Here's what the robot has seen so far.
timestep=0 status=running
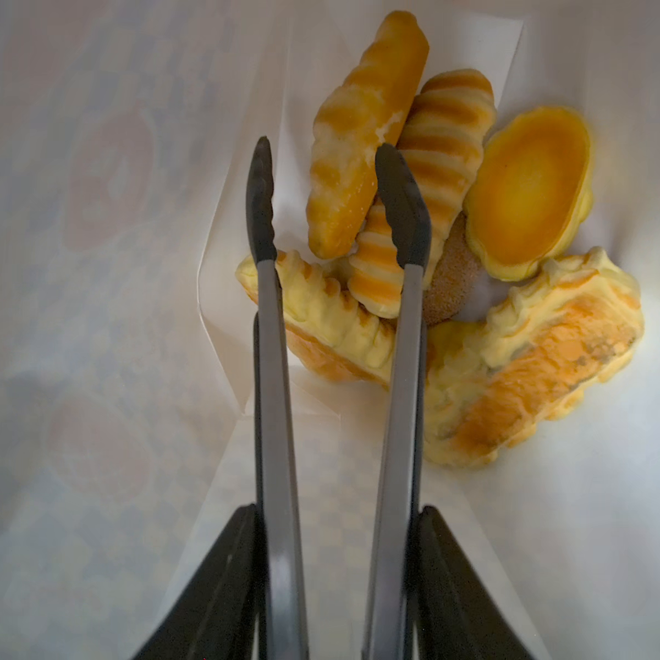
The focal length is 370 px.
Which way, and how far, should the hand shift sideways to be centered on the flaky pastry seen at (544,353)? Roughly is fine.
right by 0.10m
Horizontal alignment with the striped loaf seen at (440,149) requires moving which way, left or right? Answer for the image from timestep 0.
right
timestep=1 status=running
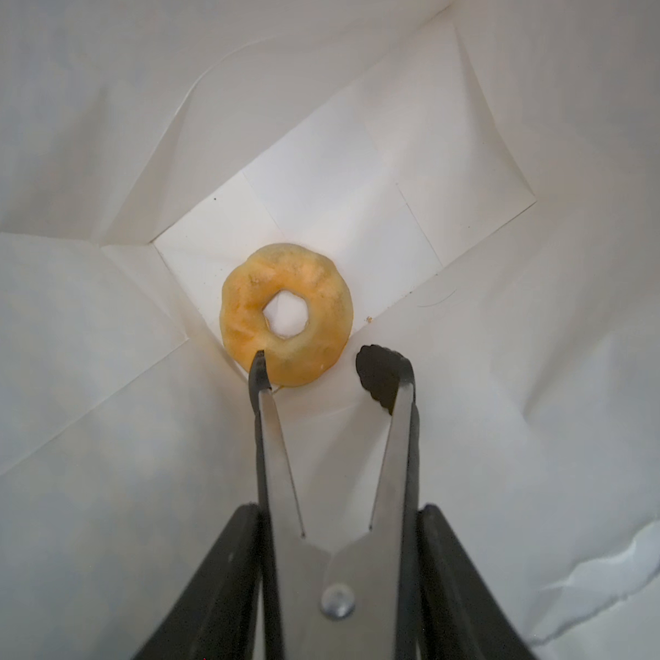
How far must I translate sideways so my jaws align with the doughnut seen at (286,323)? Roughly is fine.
left by 0.03m
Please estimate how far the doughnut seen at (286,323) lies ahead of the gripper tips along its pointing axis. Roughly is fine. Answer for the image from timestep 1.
0.16m
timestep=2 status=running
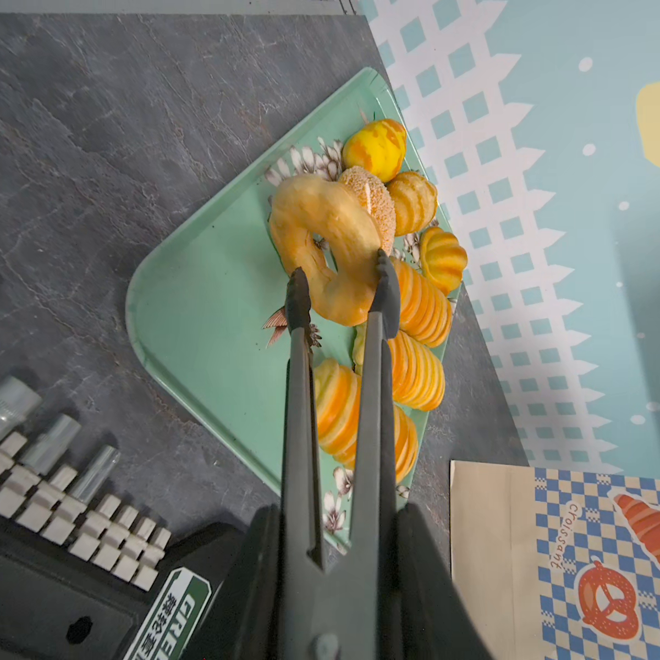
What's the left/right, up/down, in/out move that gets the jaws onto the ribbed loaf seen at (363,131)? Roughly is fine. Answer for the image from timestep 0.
right by 0.02m, up by 0.08m and forward by 0.14m
